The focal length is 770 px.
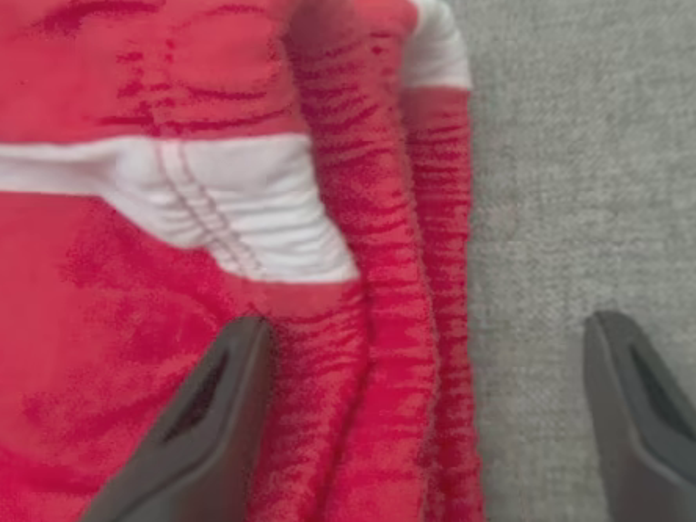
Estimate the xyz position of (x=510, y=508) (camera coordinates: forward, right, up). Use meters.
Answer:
(0.099, 0.021, -0.031)

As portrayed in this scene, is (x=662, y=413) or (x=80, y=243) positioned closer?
(x=662, y=413)

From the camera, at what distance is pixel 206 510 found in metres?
0.08

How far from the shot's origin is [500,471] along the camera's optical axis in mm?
100

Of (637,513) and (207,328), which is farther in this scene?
(207,328)

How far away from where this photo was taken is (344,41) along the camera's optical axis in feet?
0.32

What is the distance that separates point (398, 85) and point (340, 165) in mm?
17

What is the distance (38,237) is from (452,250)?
0.211 ft

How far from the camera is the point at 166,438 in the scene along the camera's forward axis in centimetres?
8.7

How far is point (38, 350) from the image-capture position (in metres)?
0.12

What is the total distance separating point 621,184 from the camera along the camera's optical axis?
0.11 metres

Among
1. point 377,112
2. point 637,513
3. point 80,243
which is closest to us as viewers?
point 637,513

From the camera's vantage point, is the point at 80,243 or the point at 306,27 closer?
the point at 306,27

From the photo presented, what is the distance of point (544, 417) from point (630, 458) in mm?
21

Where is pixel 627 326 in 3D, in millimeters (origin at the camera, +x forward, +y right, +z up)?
(95, 35, -8)

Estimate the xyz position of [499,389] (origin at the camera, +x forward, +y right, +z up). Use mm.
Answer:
(104, 20, -17)

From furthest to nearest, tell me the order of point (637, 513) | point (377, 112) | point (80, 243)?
point (80, 243), point (377, 112), point (637, 513)

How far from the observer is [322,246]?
100 millimetres

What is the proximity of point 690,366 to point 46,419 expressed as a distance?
8.8cm

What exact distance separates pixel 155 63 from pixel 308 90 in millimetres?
19

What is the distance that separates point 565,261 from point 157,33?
0.06 metres

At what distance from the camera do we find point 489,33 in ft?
0.41

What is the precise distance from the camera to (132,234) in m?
0.12
